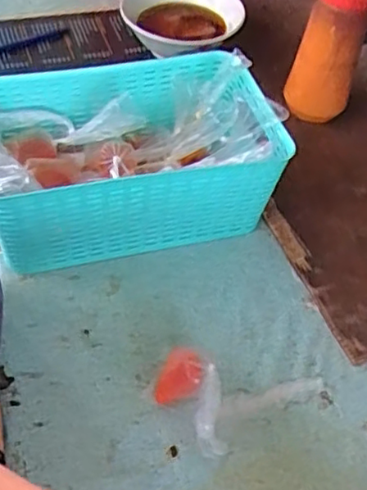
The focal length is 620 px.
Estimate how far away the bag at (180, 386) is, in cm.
48.7
